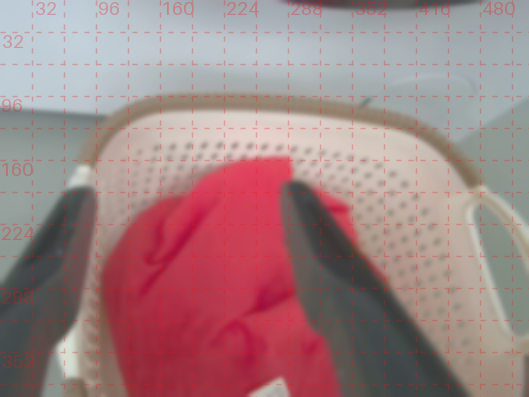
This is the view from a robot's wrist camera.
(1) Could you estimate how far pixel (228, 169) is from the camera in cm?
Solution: 36.8 centimetres.
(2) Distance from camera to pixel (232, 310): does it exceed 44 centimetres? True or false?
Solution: False.
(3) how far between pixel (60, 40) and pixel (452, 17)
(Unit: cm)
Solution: 28.5 centimetres.
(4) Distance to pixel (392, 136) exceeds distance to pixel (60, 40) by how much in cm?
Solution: 6.0 centimetres.
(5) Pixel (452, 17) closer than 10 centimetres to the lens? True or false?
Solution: False.
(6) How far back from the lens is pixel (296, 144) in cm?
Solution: 37.2 centimetres.
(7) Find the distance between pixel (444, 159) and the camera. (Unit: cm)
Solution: 36.7 centimetres.
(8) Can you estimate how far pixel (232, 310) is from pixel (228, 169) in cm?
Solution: 10.9 centimetres.
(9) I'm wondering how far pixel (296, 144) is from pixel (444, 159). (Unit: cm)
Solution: 10.9 centimetres.
